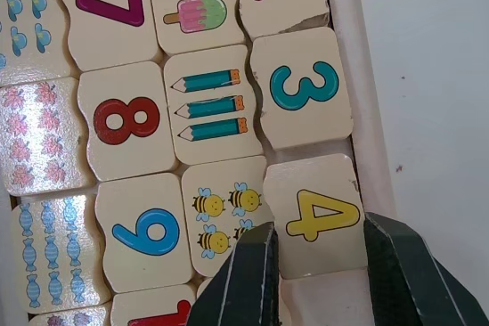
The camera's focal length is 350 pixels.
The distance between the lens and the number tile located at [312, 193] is 10 cm.
